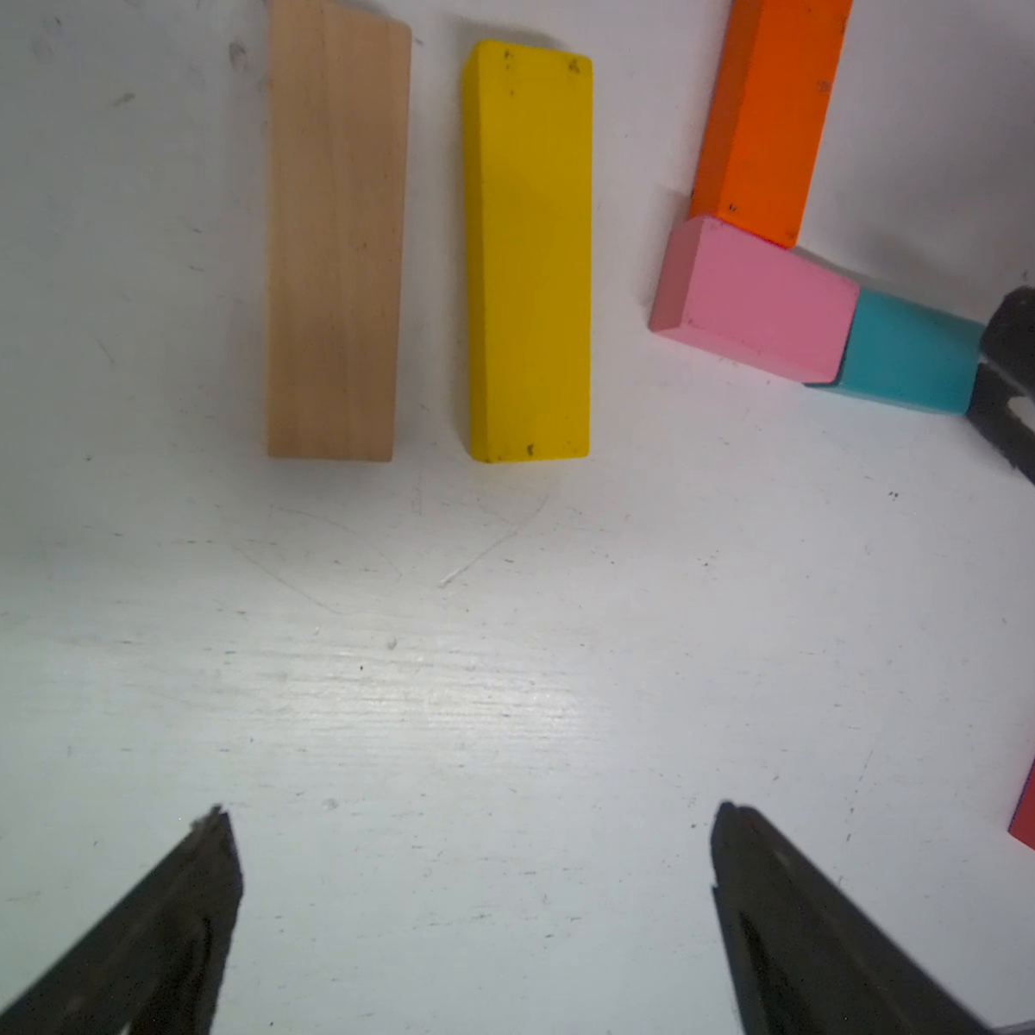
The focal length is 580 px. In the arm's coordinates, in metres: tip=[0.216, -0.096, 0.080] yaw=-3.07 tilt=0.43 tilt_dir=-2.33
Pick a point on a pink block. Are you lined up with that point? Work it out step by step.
Pink block: pixel (750, 304)
Spot straight below the gripper: (408, 659)
Offset right in the image ≈ 0.093 m
Offset up in the image ≈ 0.090 m
Image right, in the arm's axes = (cos(yaw), sin(yaw)) = (cos(-3.07), sin(-3.07)) = (-0.997, -0.072)
Image up, in the arm's axes = (-sin(yaw), cos(yaw)) = (0.072, -0.997)
Move = offset right · image right + offset up · image up = 0.093 · (-0.997, -0.072) + 0.090 · (0.072, -0.997) = (-0.086, -0.096) m
Goal = tip + move = (0.216, -0.096) + (-0.086, -0.096) = (0.130, -0.192) m
Distance to move = √((-0.086)² + (-0.096)²) = 0.129 m
Lined up (within 0.02 m)? 0.129 ≥ 0.02, so no
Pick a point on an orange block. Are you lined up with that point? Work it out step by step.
Orange block: pixel (785, 37)
Spot straight below the gripper: (408, 659)
Offset right in the image ≈ 0.099 m
Offset up in the image ≈ 0.151 m
Image right, in the arm's axes = (cos(yaw), sin(yaw)) = (cos(-3.07), sin(-3.07)) = (-0.997, -0.072)
Image up, in the arm's axes = (-sin(yaw), cos(yaw)) = (0.072, -0.997)
Move = offset right · image right + offset up · image up = 0.099 · (-0.997, -0.072) + 0.151 · (0.072, -0.997) = (-0.088, -0.158) m
Goal = tip + move = (0.216, -0.096) + (-0.088, -0.158) = (0.128, -0.254) m
Distance to move = √((-0.088)² + (-0.158)²) = 0.181 m
Lined up (within 0.02 m)? 0.181 ≥ 0.02, so no
